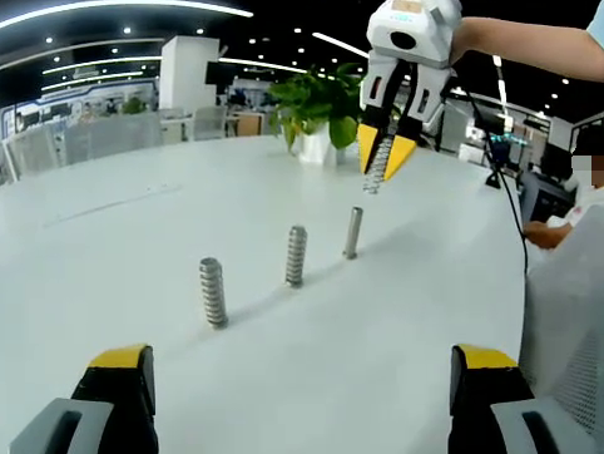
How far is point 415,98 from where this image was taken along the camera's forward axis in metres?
0.216

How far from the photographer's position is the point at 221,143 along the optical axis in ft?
3.353

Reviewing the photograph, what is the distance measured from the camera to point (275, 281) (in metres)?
0.250

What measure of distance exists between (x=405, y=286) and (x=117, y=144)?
3.526 feet

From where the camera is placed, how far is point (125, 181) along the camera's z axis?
1.673ft

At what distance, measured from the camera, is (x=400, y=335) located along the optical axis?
0.639 ft

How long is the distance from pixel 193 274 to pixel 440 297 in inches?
9.97

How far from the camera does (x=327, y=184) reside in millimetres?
561

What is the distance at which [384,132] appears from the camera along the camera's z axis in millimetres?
250

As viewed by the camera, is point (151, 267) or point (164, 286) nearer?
point (164, 286)

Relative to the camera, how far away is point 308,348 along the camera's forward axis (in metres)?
0.180

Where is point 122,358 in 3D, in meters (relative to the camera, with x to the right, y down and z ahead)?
(-0.068, 0.049, 0.074)

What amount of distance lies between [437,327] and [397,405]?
0.303ft

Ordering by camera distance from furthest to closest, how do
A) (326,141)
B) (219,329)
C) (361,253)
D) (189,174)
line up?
(326,141) > (189,174) > (361,253) > (219,329)

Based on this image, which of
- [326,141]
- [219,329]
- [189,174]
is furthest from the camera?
[326,141]

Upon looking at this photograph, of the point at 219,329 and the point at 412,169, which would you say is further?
the point at 412,169

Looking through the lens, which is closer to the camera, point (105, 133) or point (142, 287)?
point (142, 287)

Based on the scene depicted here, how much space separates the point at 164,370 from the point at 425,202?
21.65 inches

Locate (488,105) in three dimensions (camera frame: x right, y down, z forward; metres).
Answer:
(3.976, -2.610, 4.202)

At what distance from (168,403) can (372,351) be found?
0.487ft

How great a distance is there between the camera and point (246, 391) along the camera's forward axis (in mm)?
141

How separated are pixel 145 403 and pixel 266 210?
35.5 cm

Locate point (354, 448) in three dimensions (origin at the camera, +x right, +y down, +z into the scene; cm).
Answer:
(3.1, 12.5, 10.9)
